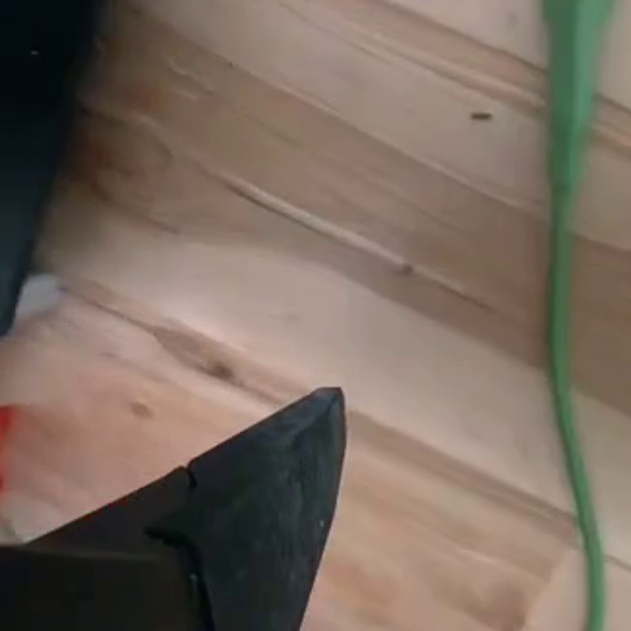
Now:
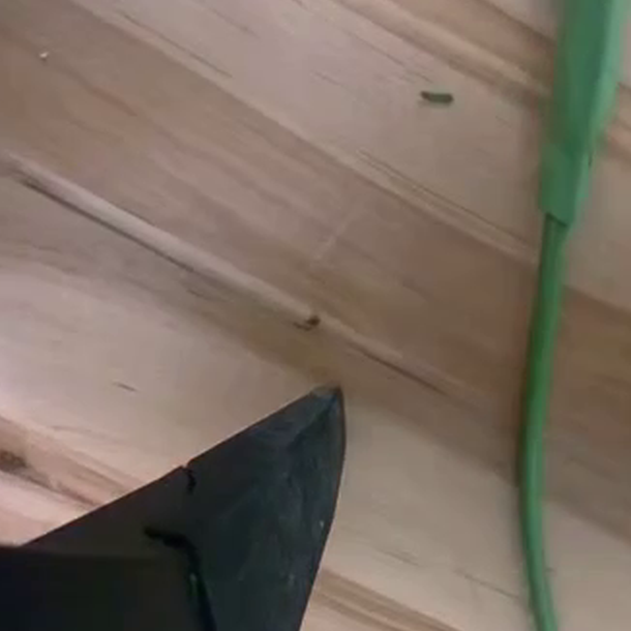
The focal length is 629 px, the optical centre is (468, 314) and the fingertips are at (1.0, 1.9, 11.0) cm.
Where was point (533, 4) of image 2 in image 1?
[534, 49]
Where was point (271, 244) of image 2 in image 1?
[380, 219]
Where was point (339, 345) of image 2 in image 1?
[425, 283]
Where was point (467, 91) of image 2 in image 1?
[499, 111]
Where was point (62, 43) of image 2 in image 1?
[256, 106]
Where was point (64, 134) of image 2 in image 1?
[257, 160]
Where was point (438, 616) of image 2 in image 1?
[504, 479]
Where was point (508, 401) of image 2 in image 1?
[540, 316]
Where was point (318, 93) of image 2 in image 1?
[408, 122]
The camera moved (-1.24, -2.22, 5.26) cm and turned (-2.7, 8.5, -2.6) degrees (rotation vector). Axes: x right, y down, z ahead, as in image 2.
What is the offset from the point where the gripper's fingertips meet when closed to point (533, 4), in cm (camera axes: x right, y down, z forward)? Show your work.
Same point in image 1: (534, 49)
Lens distortion: small
Without the rotation = (534, 49) rotated by (2.7, -8.5, 2.6) degrees = (454, 16)
Shift in x = 454 - 533 = -79 px
Pixels from centre = 454 - 468 = -14 px
Depth = (focal length · move right - pixels from centre · move ahead) / shift = (629 · (-1.24) - (-14) · 5.26) / (-79) = (-779.96 - (-73.64)) / (-79) = -706.32 / (-79) = 8.9 cm
Right of the camera = (x - centre x) · depth / focal length = (533 - 468) · 8.9 / 629 = 0.9 cm
Down from the camera = (y - centre y) · depth / focal length = (4 - 314) · 8.9 / 629 = -4.4 cm
From the fingertips = (right, down, depth) - fingertips = (0.9, -4.4, 8.9) - (1.0, 1.9, 11.0) = (-0.1, -6.3, -2.1) cm
Between the fingers? no
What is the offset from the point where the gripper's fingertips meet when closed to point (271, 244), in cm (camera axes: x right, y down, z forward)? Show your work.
Same point in image 1: (380, 219)
Lens distortion: small
Without the rotation = (380, 219) rotated by (2.7, -8.5, 2.6) degrees = (286, 179)
Shift in y = 179 - 244 = -65 px
Pixels from centre = 179 - 314 = -135 px
Depth = (focal length · move down - pixels from centre · move ahead) / shift = (629 · (-2.22) - (-135) · 5.26) / (-65) = (-1396.38 - (-710.1)) / (-65) = -686.28 / (-65) = 10.6 cm
Right of the camera = (x - centre x) · depth / focal length = (271 - 468) · 10.6 / 629 = -3.3 cm
Down from the camera = (y - centre y) · depth / focal length = (244 - 314) · 10.6 / 629 = -1.2 cm
From the fingertips = (right, down, depth) - fingertips = (-3.3, -1.2, 10.6) - (1.0, 1.9, 11.0) = (-4.3, -3.1, -0.4) cm
Between the fingers? no
